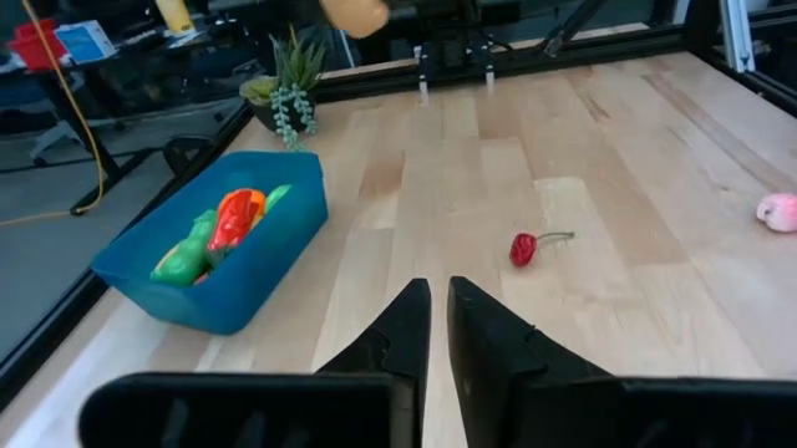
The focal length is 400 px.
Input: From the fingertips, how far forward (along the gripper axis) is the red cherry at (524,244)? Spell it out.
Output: Twenty centimetres
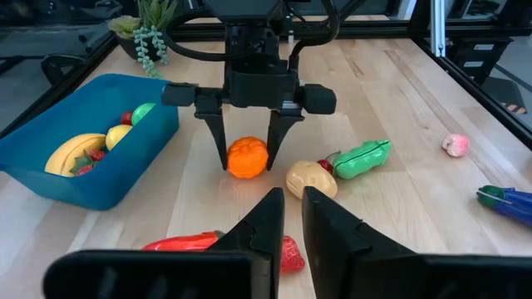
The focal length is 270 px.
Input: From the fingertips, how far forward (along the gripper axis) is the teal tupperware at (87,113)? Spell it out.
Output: Twenty-seven centimetres
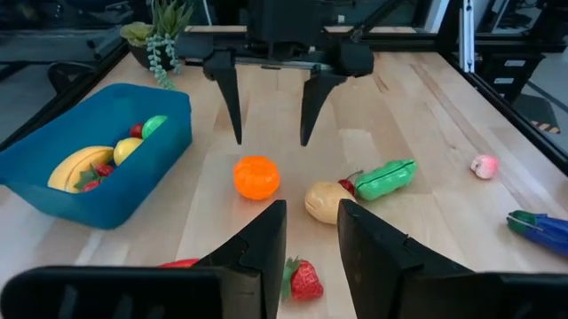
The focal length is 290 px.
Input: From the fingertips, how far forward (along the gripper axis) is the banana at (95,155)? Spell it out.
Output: Twenty-two centimetres
